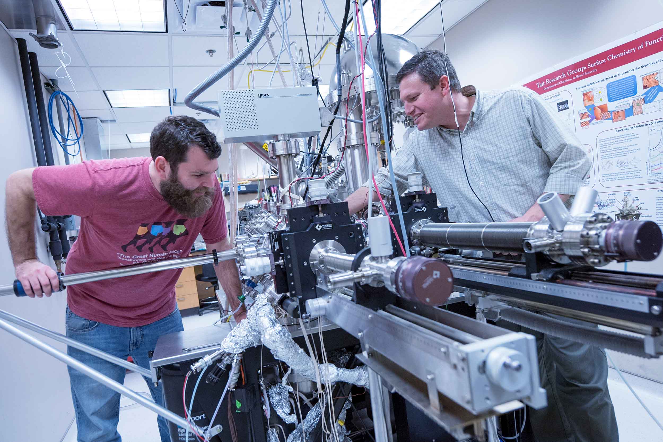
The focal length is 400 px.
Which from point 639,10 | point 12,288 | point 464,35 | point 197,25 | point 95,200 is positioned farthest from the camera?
point 464,35

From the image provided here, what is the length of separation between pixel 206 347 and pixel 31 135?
2.52m

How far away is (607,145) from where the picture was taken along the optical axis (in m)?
2.40

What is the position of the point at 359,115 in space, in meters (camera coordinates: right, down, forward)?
(0.13, -0.47, 1.79)

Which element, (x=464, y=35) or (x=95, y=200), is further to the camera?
(x=464, y=35)

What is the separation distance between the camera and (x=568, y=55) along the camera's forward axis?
2.58 metres

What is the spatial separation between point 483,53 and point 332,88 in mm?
1978

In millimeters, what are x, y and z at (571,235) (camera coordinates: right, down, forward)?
(468, 27, 784)

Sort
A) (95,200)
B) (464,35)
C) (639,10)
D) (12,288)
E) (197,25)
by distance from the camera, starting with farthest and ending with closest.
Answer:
(464,35), (197,25), (639,10), (95,200), (12,288)

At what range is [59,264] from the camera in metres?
2.79

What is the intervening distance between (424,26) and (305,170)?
2.44 m

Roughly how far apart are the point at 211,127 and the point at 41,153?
306 centimetres

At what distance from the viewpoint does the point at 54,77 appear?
3.59 meters

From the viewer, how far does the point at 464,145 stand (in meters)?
1.65

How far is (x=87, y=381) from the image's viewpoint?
1.50m

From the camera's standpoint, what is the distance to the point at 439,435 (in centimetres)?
148

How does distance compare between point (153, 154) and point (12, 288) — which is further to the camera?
point (153, 154)

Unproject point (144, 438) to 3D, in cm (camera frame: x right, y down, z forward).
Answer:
(-113, 131, 242)

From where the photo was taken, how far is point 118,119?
5.03 metres

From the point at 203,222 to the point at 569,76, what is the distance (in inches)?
95.9

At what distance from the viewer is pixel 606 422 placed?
4.77 ft

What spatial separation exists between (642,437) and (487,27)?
9.42 ft

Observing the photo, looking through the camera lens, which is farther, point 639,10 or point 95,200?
point 639,10
